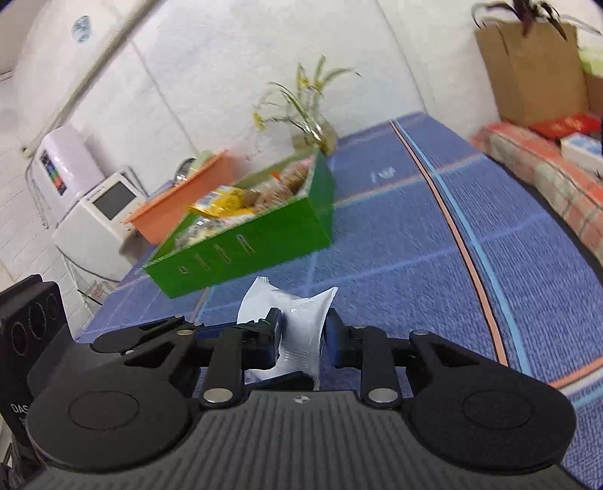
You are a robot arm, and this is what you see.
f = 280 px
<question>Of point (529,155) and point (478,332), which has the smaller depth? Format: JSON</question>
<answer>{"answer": "point (478,332)"}</answer>
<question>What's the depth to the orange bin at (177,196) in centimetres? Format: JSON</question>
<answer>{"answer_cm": 59.0}</answer>
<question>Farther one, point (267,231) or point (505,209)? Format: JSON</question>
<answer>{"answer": "point (267,231)"}</answer>
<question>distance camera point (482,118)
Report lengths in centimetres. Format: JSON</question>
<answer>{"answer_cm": 59.3}</answer>
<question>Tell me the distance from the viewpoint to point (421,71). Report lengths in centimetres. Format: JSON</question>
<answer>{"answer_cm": 56.2}</answer>
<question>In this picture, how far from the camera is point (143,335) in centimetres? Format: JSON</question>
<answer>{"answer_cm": 17.7}</answer>
